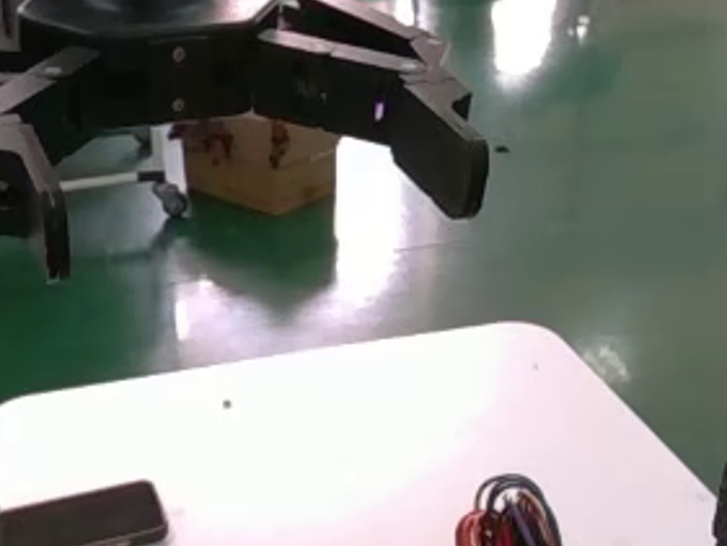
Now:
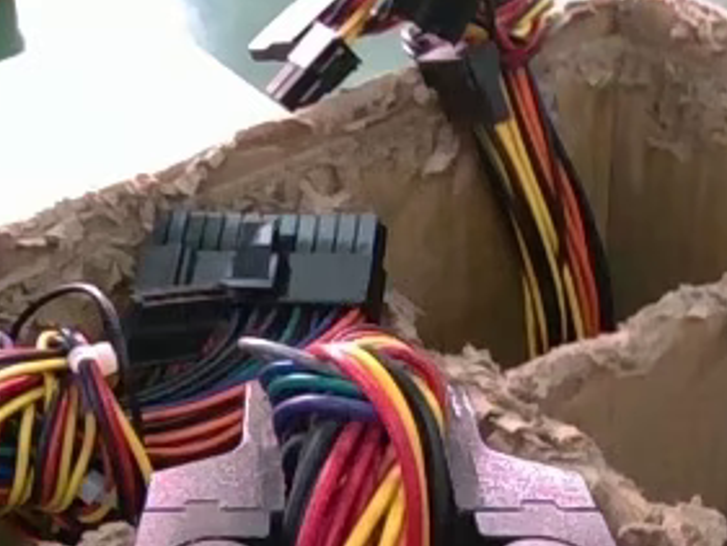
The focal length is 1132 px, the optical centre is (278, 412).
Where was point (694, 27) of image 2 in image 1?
out of view
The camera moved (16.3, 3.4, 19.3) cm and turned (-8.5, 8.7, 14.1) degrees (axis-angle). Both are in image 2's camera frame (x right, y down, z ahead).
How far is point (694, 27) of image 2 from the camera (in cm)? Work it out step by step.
Match in image 1: out of view, so can't triangulate
Depth ≈ 25.2 cm
